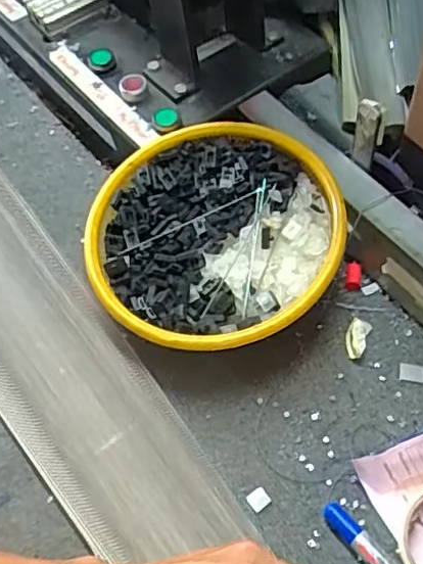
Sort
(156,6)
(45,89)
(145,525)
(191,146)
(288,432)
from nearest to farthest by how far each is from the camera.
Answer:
(145,525)
(288,432)
(191,146)
(156,6)
(45,89)

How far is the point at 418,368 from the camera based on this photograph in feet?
1.77

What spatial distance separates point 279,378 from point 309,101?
318 millimetres

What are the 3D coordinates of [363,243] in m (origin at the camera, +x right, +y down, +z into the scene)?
(0.147, -0.037, 0.574)

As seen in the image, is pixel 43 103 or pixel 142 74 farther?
pixel 43 103

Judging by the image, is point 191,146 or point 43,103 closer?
point 191,146

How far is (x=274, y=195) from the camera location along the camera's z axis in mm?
564

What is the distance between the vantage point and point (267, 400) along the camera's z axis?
542mm

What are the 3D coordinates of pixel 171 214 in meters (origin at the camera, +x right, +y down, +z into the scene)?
(-0.038, -0.064, 0.581)

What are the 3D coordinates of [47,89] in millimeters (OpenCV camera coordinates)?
(-202, -238, 777)

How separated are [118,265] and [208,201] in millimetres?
104

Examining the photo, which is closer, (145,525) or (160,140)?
(145,525)

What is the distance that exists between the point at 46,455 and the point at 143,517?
0.10 m

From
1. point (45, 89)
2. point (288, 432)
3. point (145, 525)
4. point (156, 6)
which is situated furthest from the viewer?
point (45, 89)

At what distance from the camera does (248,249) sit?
1.790 ft

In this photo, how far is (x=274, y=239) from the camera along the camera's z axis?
55.0 cm

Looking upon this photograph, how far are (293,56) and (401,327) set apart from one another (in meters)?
0.32

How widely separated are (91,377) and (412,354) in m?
0.30

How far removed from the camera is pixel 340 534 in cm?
46.2

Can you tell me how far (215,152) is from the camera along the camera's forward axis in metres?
0.59

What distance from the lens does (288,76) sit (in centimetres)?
67.1

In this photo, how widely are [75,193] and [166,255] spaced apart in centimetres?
18.2

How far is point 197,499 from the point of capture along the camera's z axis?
475mm
